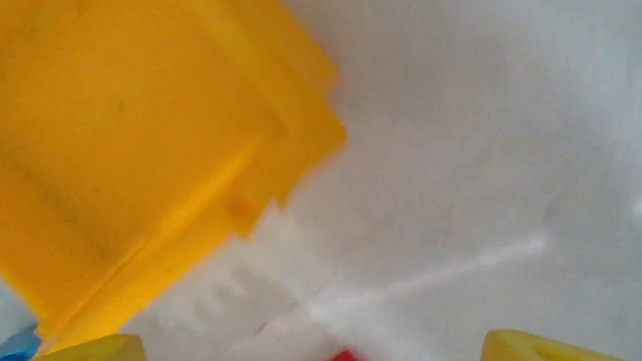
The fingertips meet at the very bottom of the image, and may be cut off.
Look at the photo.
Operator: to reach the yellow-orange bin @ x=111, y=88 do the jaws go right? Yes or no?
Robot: No.
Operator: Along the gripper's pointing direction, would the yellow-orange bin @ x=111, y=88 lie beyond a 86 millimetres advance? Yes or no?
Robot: Yes.
